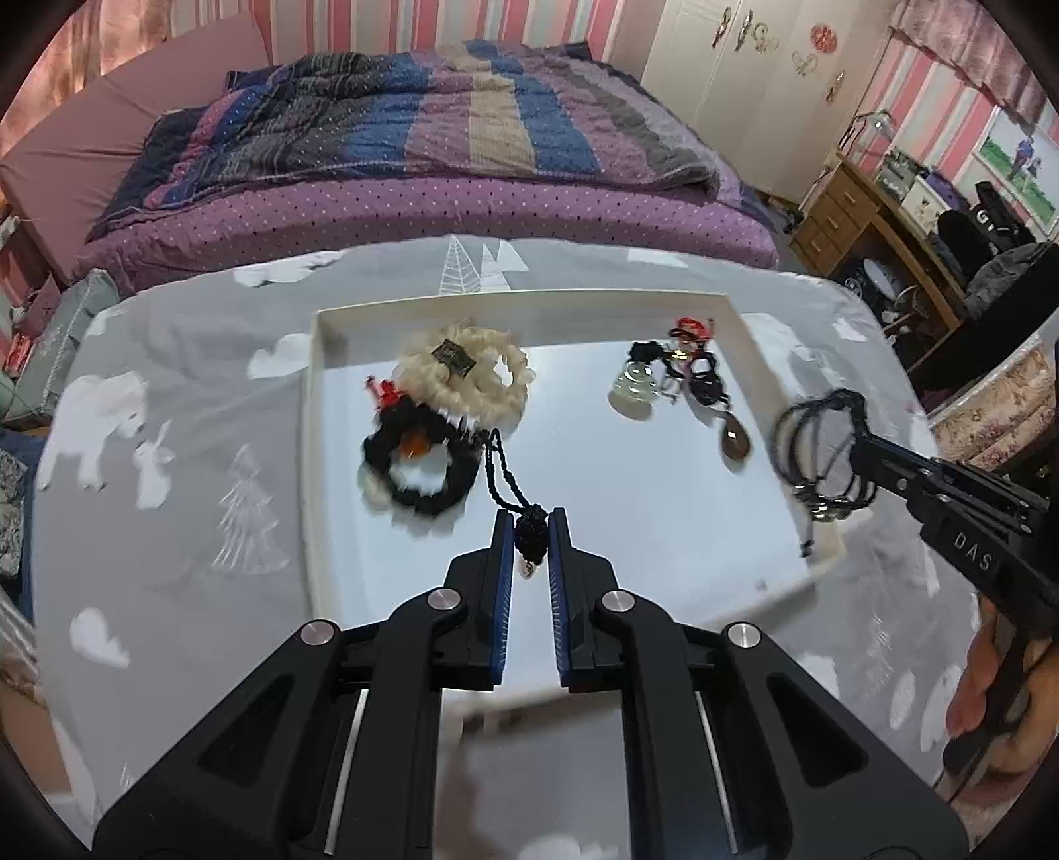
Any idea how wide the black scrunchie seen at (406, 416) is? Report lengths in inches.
2.5 inches
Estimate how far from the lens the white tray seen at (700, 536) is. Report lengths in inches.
9.6 inches
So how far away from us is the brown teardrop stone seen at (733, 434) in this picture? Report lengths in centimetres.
27.5 centimetres
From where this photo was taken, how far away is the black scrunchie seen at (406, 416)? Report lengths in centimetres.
22.3 centimetres
